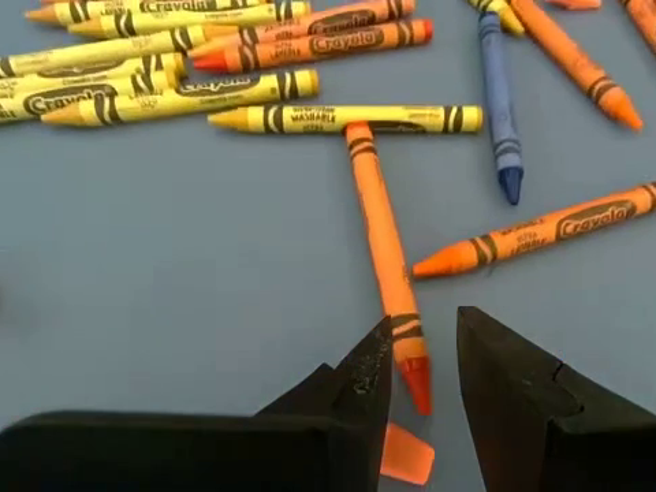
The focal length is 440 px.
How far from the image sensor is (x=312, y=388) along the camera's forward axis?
2.58 inches

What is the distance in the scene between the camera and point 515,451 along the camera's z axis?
6.6 cm

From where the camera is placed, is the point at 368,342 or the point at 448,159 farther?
the point at 448,159

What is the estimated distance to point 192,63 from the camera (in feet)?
0.562

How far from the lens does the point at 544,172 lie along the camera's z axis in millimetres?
140

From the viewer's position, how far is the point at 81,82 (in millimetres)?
162

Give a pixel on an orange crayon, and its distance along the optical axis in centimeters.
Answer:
(383, 260), 12.0 centimeters

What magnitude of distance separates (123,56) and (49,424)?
16.4 cm

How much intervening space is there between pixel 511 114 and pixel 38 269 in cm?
15.2

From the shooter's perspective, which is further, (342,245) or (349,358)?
(342,245)

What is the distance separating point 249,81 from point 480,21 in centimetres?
9.5

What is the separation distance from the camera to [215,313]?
0.122m

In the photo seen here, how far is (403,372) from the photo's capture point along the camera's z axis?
10.8cm

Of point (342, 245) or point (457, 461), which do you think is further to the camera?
point (342, 245)

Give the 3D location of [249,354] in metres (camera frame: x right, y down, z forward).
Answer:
(-0.020, 0.028, 0.116)

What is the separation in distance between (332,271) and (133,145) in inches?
3.17

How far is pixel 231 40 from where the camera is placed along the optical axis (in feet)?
0.552

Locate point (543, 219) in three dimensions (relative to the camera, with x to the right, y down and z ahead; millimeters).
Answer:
(64, -8, 125)
